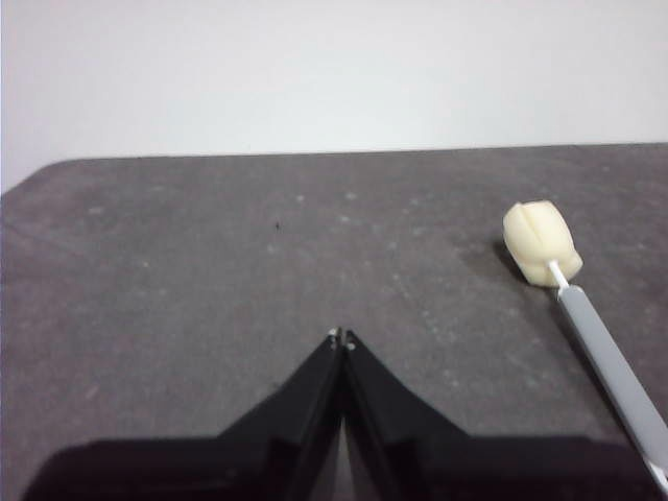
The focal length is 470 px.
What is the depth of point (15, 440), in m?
0.27
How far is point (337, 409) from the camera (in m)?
0.12
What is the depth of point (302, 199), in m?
0.60
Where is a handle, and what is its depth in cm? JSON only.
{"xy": [641, 418], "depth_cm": 27.3}
